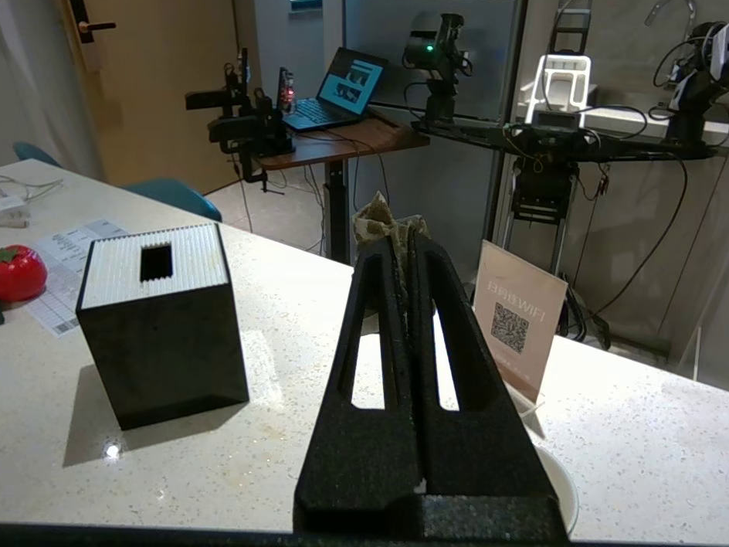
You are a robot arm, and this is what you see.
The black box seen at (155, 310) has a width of 0.133m.
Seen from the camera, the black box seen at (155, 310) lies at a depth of 0.450m.
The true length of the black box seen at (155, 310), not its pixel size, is 0.198m.
